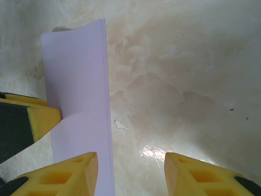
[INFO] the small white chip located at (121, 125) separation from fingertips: 5 cm.
